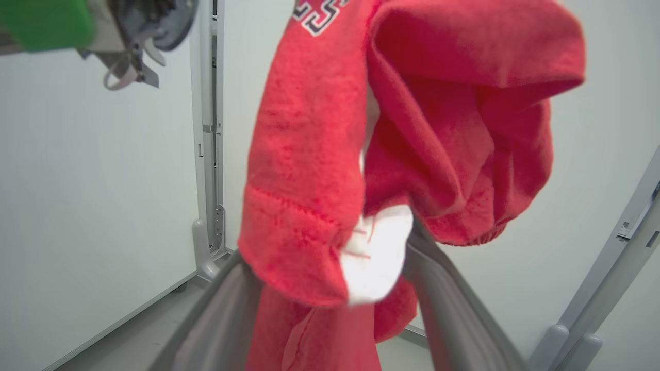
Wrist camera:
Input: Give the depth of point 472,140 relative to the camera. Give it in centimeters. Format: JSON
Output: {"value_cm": 10.1}
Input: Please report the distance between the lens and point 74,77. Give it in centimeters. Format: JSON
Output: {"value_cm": 38.7}
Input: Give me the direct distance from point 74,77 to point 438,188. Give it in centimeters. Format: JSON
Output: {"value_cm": 57.1}
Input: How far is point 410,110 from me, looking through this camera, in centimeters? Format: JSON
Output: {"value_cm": 8.1}
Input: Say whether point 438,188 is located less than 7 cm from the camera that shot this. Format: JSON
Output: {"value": false}
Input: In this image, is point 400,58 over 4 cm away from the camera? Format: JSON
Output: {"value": true}
